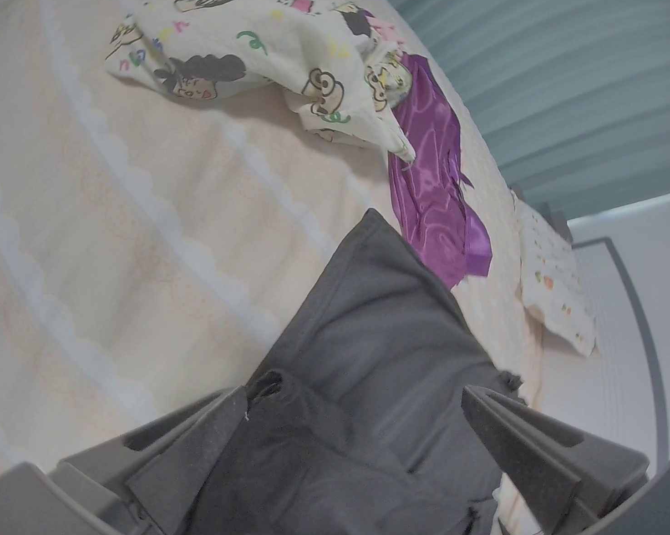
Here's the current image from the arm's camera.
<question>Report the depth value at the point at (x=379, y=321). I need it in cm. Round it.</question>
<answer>~19cm.</answer>
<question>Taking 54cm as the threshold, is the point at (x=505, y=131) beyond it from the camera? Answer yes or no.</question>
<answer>Yes.</answer>
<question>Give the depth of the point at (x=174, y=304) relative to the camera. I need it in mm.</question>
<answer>~111mm.</answer>
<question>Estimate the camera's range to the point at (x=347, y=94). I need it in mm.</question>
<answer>~150mm.</answer>
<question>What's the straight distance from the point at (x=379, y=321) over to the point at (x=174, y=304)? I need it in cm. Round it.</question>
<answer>~15cm.</answer>
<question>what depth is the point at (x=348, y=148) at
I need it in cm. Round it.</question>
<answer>~23cm.</answer>
